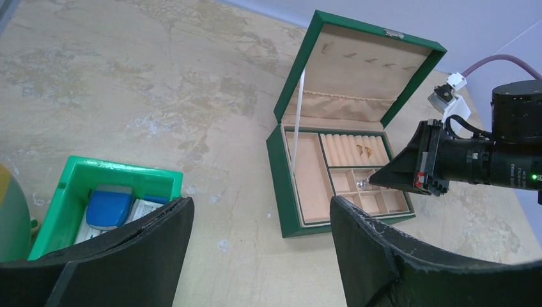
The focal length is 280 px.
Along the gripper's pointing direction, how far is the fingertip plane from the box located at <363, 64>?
30.1cm more.

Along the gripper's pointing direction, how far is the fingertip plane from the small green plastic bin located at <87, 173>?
11.1cm more.

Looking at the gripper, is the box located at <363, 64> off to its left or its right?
It's right for the box located at <363, 64>.

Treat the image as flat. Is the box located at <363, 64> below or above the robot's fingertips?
The box located at <363, 64> appears above the robot's fingertips in the image.

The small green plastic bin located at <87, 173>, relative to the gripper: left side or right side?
Confirmed: left.

